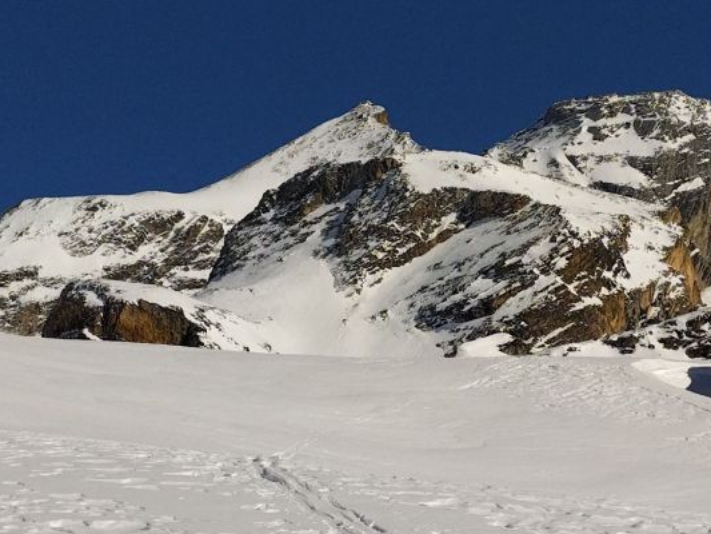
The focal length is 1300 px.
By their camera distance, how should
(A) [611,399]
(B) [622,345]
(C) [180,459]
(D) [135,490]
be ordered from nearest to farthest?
(D) [135,490], (C) [180,459], (A) [611,399], (B) [622,345]

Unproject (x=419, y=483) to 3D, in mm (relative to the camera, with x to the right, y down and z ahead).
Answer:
(676, 2213, 13303)

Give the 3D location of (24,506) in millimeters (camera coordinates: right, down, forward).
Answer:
(-2418, 1775, 9981)

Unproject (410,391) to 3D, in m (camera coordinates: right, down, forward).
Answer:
(1.02, 2.24, 23.39)

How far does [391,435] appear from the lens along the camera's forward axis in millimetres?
18928

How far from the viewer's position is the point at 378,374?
2569cm

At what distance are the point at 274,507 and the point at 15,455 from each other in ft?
10.5

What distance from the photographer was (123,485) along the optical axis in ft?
36.9

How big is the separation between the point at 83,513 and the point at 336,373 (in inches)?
649

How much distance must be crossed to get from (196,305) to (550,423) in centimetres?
3822

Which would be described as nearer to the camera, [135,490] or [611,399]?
[135,490]

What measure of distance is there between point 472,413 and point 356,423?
7.32 ft

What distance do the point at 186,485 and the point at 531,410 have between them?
10645mm

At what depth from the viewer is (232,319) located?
195 ft

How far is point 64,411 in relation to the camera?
17868 millimetres

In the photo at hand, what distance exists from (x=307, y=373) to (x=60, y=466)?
45.9 feet

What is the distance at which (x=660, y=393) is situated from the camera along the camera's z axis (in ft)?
73.7

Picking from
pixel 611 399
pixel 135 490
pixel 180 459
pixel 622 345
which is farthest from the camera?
pixel 622 345

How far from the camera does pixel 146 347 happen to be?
3003 centimetres

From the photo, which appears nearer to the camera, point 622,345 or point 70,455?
point 70,455

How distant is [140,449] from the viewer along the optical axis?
548 inches

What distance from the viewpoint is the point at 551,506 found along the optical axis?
12.1 meters
